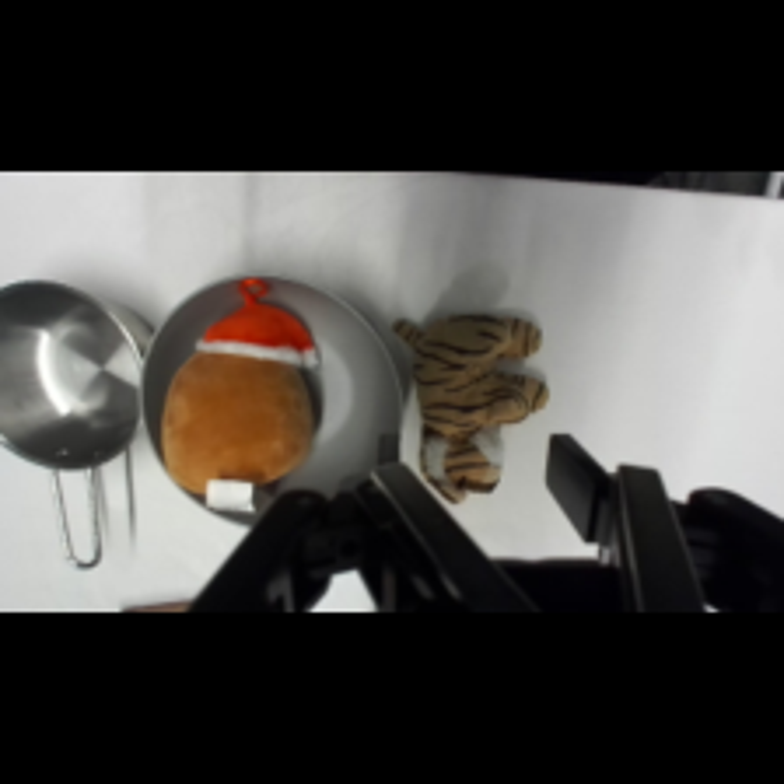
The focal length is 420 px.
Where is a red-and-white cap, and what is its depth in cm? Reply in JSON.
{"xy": [257, 330], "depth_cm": 27.8}
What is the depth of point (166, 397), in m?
0.29
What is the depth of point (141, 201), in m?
0.31
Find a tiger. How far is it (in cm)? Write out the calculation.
Location: (463, 397)
Edge pixels: (467, 315), (487, 492)
Apparent span = sqrt((487 - 467)^2 + (492 - 315)^2) = 178 px
Real span ≈ 12.4 cm
Distance from the camera = focal length * real span / apparent span = 420 * 12.4 / 178 = 29.3 cm
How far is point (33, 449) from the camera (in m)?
0.32
